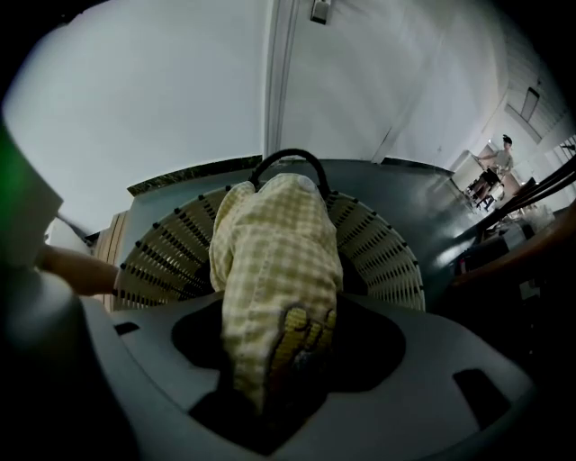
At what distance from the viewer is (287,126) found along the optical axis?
0.659 meters

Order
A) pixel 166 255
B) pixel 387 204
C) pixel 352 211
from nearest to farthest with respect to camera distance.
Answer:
1. pixel 166 255
2. pixel 352 211
3. pixel 387 204

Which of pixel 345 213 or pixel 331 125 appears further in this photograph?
pixel 331 125

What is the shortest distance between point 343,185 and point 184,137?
38.31 inches

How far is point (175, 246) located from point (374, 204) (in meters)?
1.009

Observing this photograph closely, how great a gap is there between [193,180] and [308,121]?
769 millimetres

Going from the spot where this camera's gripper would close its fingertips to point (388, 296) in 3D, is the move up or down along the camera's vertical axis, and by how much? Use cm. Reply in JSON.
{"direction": "down", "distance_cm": 8.7}

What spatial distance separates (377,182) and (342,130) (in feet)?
1.611

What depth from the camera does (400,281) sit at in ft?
0.652

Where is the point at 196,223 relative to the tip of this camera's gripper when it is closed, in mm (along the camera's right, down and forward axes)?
(-145, -57, 95)

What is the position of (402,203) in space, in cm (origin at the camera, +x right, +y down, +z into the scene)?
(91.3, -17.6, 87.7)

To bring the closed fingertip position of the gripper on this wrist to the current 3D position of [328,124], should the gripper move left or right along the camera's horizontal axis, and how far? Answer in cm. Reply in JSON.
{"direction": "right", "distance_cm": 26.1}

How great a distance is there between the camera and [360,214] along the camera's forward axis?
0.245 meters

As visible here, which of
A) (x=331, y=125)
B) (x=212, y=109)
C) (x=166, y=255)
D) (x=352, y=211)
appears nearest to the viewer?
(x=166, y=255)

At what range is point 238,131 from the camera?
60.5 cm

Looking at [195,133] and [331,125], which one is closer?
[195,133]

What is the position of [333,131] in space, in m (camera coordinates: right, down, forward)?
(0.297, -0.610, 0.749)

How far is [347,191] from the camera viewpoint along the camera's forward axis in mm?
824

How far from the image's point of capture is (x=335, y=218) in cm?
27.2

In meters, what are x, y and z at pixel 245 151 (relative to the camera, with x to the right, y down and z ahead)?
(-0.249, -0.438, 0.721)

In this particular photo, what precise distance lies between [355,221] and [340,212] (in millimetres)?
37

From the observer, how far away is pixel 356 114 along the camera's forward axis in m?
0.660

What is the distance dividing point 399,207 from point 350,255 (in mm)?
902

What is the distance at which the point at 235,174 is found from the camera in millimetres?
776

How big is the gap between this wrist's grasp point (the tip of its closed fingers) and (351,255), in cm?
25.4

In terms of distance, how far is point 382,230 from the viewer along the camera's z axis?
22.5 cm

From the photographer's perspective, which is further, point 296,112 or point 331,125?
point 331,125
